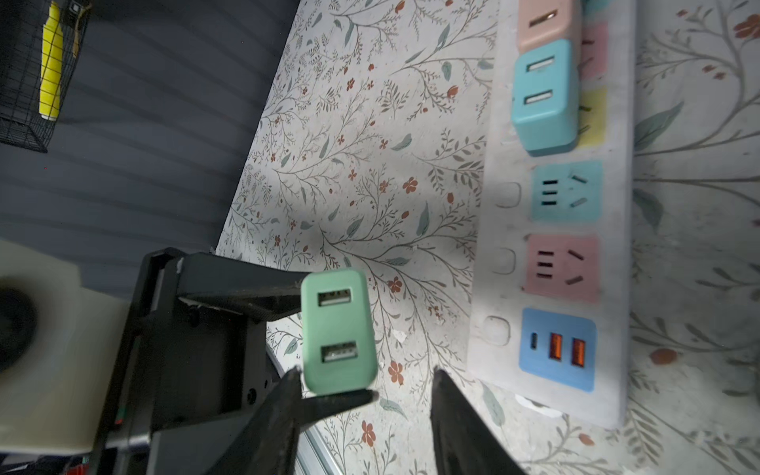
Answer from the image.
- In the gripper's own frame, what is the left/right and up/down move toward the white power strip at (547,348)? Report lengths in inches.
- The sideways and vertical offset from the gripper's axis to the white power strip at (547,348) is 4.1 inches to the right and 1.4 inches down.
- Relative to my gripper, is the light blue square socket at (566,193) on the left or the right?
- Going by the photo, right.
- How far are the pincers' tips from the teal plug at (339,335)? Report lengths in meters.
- Distance is 0.018 meters.
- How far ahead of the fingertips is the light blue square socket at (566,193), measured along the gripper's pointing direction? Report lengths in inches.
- That'd be 3.5 inches.
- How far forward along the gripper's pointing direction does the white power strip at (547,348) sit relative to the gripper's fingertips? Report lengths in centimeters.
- The white power strip at (547,348) is 4.3 centimeters ahead.
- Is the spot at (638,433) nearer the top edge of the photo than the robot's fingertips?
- No.
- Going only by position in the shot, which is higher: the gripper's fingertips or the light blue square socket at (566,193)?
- The light blue square socket at (566,193) is higher in the shot.
